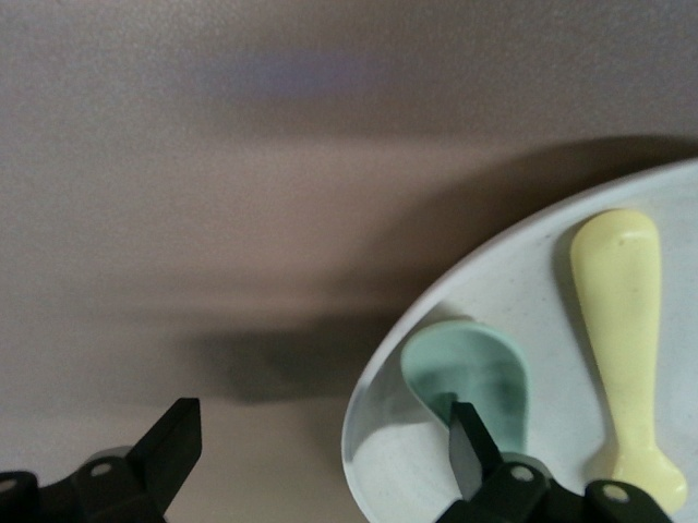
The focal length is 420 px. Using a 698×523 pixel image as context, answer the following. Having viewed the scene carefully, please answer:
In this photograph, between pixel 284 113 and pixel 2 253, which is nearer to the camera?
pixel 284 113

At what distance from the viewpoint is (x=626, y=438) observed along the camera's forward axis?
0.158 metres

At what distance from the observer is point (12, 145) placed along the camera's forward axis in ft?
0.364

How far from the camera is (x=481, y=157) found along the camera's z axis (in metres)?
0.111

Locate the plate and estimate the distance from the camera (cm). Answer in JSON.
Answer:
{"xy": [383, 435], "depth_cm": 16.0}

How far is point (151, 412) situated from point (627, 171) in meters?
0.180

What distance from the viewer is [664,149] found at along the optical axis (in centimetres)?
10.9

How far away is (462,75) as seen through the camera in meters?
0.101

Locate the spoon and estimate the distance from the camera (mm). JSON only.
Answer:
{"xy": [469, 369], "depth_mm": 140}

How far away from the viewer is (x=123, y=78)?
102mm

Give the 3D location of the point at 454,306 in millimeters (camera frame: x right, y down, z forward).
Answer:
(32, 13, 133)

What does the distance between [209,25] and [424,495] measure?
185 mm

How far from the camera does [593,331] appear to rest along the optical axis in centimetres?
13.4

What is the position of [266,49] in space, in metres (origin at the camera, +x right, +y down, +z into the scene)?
(-0.020, -0.051, 0.098)

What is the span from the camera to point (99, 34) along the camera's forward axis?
9.8cm

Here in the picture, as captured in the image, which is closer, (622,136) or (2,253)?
(622,136)

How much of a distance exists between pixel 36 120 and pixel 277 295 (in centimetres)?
7.9

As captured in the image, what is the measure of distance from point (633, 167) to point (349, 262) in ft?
0.267
